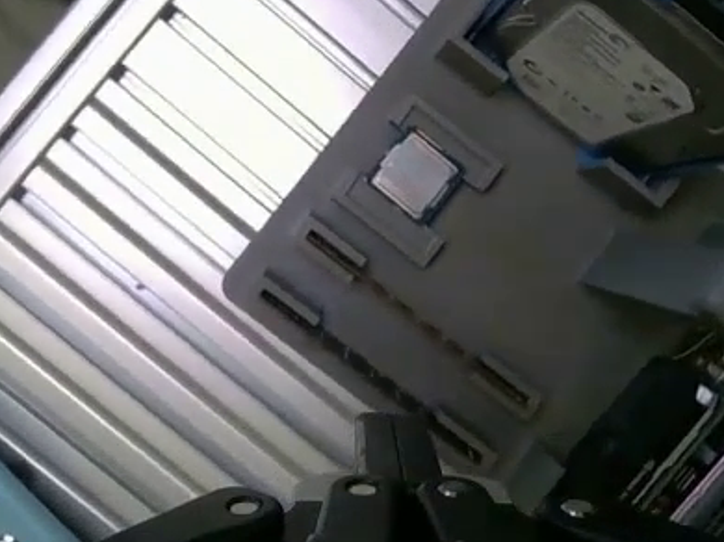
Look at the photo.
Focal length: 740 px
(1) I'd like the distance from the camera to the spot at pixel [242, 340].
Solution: about 38 cm
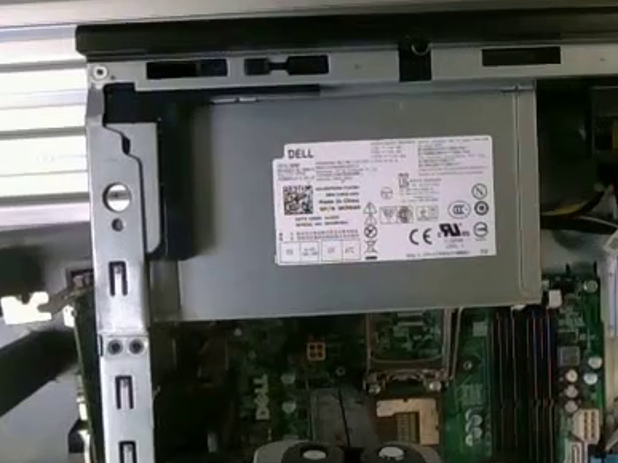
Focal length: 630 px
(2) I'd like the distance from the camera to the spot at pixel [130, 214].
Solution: about 21 cm
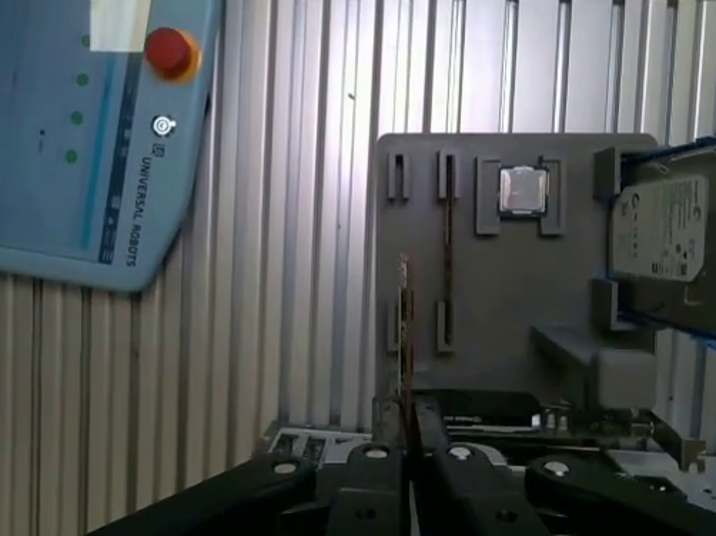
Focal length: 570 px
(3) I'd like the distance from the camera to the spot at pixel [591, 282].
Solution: about 42 cm
